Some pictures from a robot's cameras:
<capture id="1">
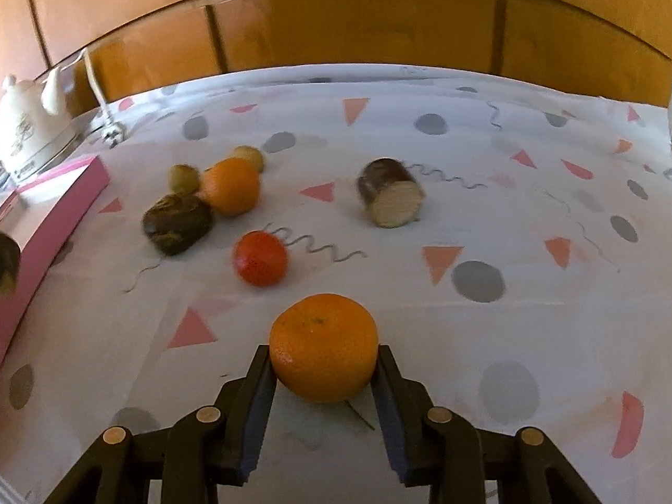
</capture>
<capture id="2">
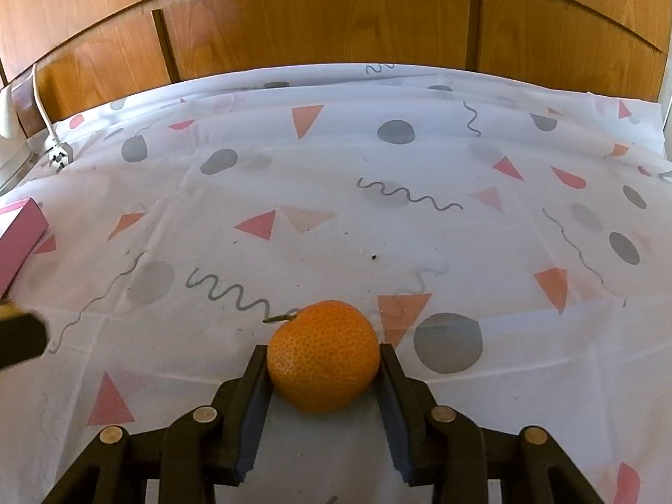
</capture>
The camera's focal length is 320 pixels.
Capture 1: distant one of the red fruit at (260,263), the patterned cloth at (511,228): patterned cloth
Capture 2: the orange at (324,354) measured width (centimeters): 3.6
